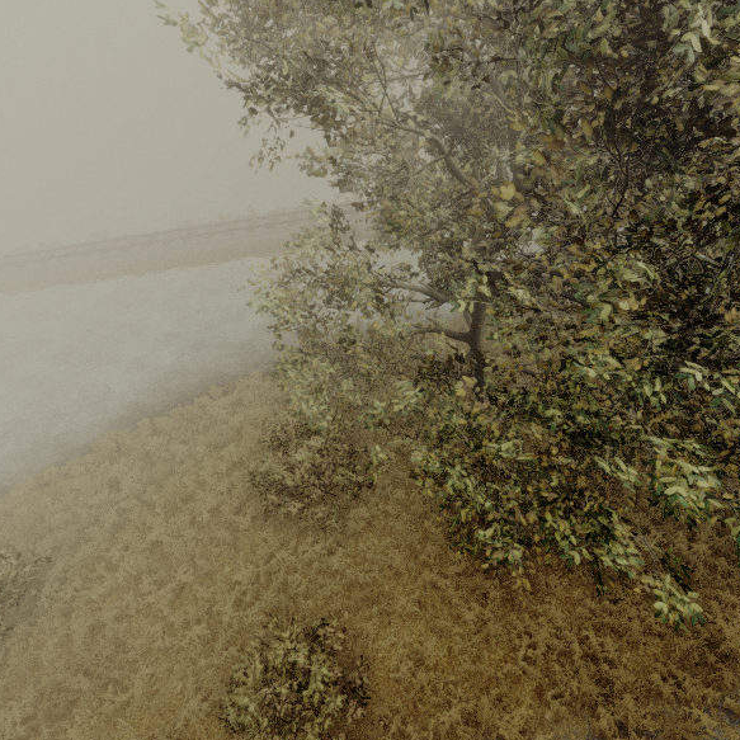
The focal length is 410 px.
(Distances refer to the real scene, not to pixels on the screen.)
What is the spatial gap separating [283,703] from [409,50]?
13869 mm

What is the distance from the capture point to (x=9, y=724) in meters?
8.36

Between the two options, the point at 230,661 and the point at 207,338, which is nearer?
the point at 230,661

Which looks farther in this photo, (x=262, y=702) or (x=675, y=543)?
(x=675, y=543)

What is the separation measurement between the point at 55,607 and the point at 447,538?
1002 centimetres

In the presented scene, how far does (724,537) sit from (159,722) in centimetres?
1336

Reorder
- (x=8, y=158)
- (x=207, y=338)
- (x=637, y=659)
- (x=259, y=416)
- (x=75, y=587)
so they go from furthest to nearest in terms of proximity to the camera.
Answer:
(x=8, y=158) → (x=207, y=338) → (x=259, y=416) → (x=75, y=587) → (x=637, y=659)

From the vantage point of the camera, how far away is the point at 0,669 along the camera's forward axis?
949 cm

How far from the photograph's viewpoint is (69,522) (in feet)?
40.3

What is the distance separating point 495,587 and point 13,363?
23.4 meters

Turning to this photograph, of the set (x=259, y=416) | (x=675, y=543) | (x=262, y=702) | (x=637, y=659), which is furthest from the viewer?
(x=259, y=416)

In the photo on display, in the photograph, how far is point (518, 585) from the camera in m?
7.53

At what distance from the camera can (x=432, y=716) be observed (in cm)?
820

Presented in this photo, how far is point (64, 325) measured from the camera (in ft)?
71.8

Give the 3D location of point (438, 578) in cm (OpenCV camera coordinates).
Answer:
(161, 494, 982)

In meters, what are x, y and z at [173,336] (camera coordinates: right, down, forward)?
(-9.71, -1.65, 19.73)

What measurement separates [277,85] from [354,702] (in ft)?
34.3

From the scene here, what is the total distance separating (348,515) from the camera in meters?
11.0

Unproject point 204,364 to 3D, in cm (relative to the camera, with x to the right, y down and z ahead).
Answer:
(-728, -24, 1768)

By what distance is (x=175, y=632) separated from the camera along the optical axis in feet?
32.0

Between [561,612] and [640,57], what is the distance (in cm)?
1022
